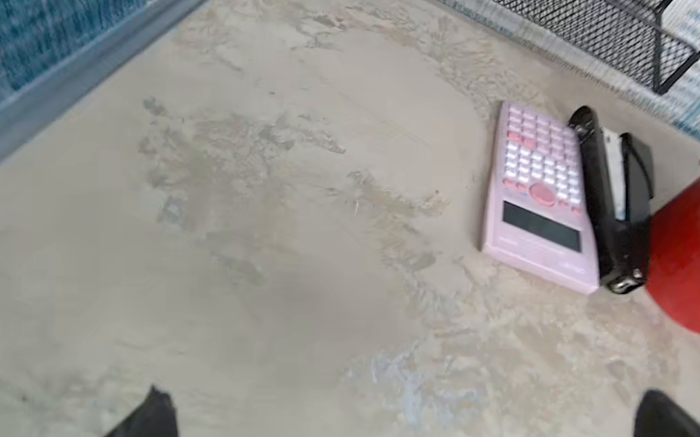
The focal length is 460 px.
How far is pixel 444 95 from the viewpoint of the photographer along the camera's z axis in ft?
1.273

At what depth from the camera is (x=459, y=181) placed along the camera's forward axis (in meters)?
0.346

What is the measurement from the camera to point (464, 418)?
0.876ft

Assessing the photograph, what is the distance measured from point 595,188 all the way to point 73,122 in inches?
14.17

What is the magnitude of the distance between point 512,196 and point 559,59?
0.238 metres

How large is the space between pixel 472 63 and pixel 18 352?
37.3 cm

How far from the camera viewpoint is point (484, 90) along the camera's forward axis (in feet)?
1.326

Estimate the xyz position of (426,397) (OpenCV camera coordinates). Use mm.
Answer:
(44, 90, 268)

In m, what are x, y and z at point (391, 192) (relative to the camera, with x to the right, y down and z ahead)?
(0.031, -0.019, 0.327)

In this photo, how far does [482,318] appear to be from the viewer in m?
0.297

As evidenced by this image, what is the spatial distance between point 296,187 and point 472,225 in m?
0.125

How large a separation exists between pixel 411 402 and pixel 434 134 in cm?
18.6

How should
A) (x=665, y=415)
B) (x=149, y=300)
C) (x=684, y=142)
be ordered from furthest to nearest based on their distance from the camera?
1. (x=684, y=142)
2. (x=149, y=300)
3. (x=665, y=415)

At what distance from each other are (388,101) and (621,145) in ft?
0.671

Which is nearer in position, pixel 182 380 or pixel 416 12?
pixel 182 380

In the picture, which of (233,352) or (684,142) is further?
(684,142)

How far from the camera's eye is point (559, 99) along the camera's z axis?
422mm

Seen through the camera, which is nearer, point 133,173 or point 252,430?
point 252,430

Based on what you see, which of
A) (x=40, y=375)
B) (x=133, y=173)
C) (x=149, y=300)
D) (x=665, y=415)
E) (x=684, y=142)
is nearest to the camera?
(x=665, y=415)

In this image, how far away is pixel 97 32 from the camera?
0.390 m

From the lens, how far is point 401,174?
13.29 inches

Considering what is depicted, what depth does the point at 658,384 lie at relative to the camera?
0.984 feet

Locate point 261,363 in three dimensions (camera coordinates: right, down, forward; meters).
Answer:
(-0.043, 0.067, 0.260)
